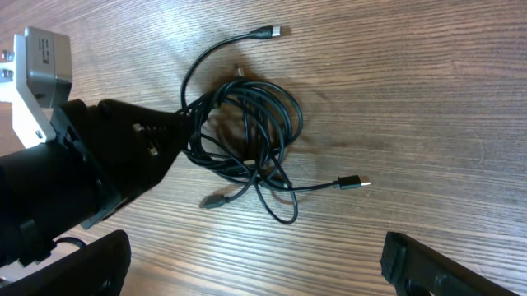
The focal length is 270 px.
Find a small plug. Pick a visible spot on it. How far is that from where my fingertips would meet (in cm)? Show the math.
Where the fingertips would meet: pixel (260, 245), depth: about 9.5 cm
Small plug: pixel (356, 181), depth: about 23.6 cm
Ahead = object depth - fingertip depth = 23.6 - 9.5 = 14.1 cm
Right of the fingertips: about 8.5 cm
Down from the fingertips: about -0.5 cm
Total distance = sqrt(ahead^2 + right^2 + down^2) = sqrt(14.1^2 + 8.5^2 + (-0.5)^2) = 16.5 cm
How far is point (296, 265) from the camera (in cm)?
29.2
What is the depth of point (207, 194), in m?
0.312
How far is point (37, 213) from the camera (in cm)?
14.1
